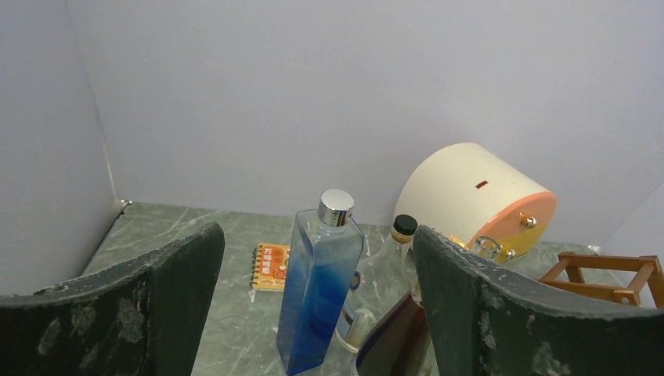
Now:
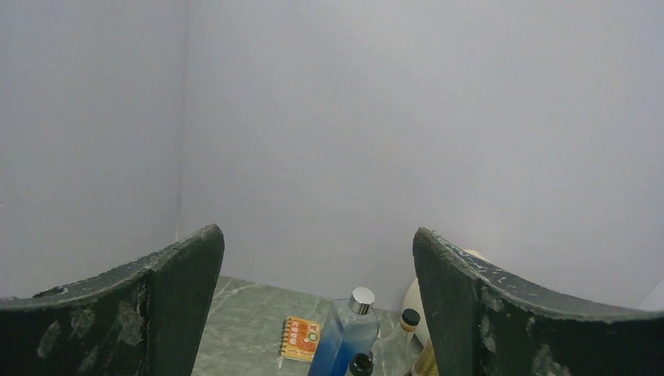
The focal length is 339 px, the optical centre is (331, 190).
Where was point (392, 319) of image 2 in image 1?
[382, 234]
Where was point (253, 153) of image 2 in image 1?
[178, 36]
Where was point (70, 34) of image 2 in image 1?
out of view
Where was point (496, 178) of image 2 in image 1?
[503, 44]
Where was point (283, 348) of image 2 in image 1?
[254, 279]
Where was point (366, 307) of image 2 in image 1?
[343, 215]
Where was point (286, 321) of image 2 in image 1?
[257, 249]
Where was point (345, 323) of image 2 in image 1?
[315, 240]
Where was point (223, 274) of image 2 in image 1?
[177, 204]
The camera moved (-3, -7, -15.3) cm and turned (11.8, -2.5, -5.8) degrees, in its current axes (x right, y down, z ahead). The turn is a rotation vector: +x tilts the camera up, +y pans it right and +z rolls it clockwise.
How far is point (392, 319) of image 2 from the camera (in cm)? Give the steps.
In image 1: (382, 234)
Lens distortion: small
Without the rotation = (382, 234) rotated by (-11.8, 2.5, 5.8) degrees = (392, 315)
Shift in y = 315 - 319 = -4 px, too small to triangulate
Depth ≈ 87.2 cm
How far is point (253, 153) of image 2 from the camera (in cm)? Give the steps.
In image 1: (178, 36)
Lens distortion: small
Without the rotation = (178, 36) rotated by (-11.8, 2.5, 5.8) degrees = (217, 103)
Shift in y = 103 - 153 = -50 px
Pixels from centre = 103 - 190 = -87 px
Depth = (focal length * move down - pixels from centre * move ahead) / shift = (339 * (-7) - (-87) * (-15.3)) / (-50) = (-2373 - 1331.1) / (-50) = -3704.1 / (-50) = 74.1 cm
